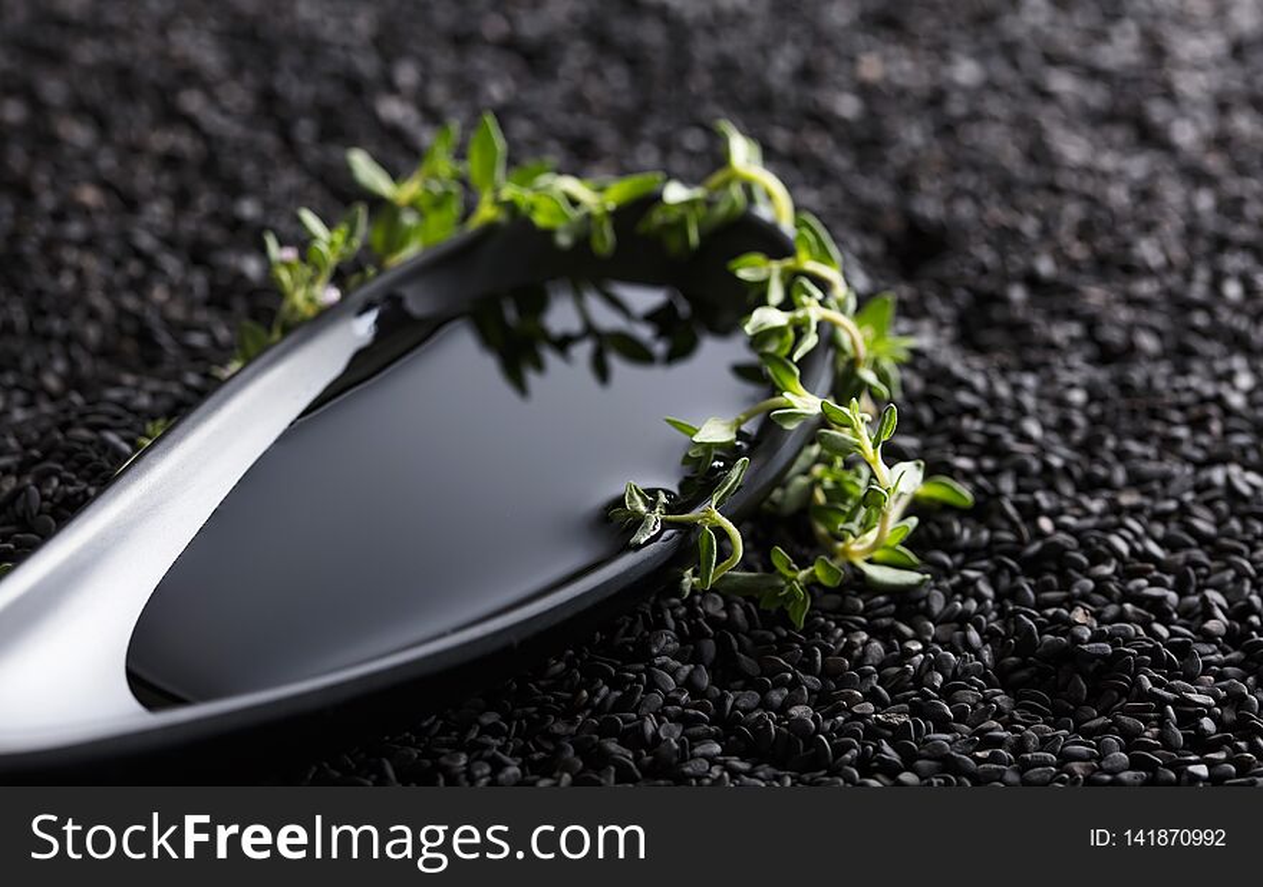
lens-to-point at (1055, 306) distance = 22.5cm
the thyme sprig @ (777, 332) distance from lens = 18.6cm
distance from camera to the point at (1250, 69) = 26.8cm
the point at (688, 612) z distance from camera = 18.5cm
